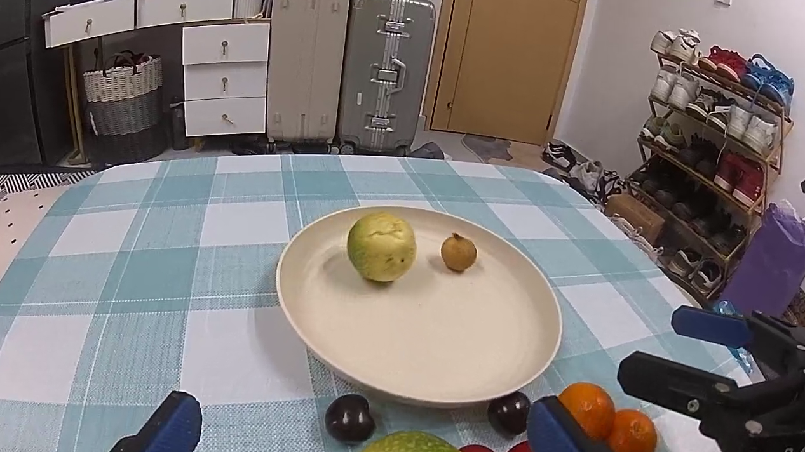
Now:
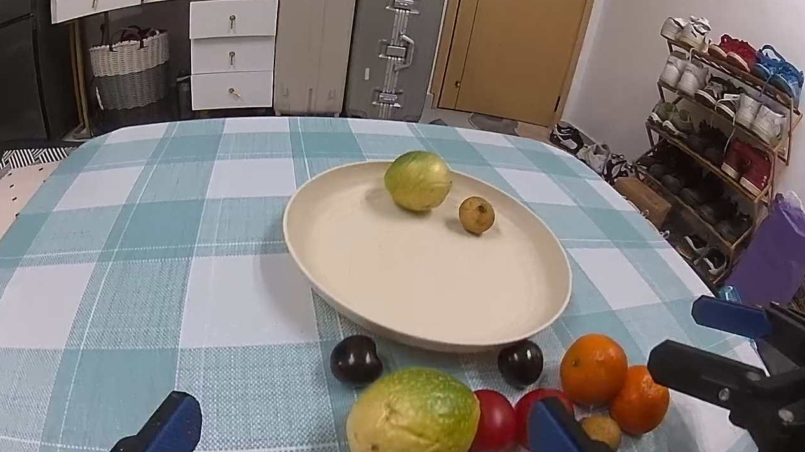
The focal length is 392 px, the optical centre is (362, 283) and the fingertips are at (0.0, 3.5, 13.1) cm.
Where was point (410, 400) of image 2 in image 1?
out of view
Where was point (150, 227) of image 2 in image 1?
[146, 277]
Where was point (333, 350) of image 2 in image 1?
[327, 409]
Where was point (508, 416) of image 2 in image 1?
out of view
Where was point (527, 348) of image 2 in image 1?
[517, 400]
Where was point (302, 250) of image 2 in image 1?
[294, 308]
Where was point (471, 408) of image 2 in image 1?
out of view
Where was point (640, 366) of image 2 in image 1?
[627, 410]
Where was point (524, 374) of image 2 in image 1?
[512, 426]
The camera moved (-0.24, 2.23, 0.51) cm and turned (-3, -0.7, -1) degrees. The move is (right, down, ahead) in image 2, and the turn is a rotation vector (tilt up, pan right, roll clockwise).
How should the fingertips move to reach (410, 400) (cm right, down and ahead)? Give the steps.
Match in image 1: out of view, so can't triangulate
Depth ≈ 14.5 cm
Right of the camera ≈ 1.9 cm
Down from the camera ≈ 4.5 cm
From the fingertips = (right, down, depth) − fingertips = (1.9, 4.5, 14.5) − (0.0, 3.5, 13.1) = (1.9, 1.0, 1.4) cm
Would closing now pinch that exact spot? maybe
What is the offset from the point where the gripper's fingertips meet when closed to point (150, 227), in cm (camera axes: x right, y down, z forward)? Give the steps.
Match in image 1: (146, 277)
Lens distortion: too large to triangulate
Depth ≈ 27.1 cm
Right of the camera ≈ -16.5 cm
Down from the camera ≈ -4.4 cm
From the fingertips = (right, down, depth) − fingertips = (-16.5, -4.4, 27.1) − (0.0, 3.5, 13.1) = (-16.5, -7.9, 14.0) cm
Would closing now pinch that exact spot? no
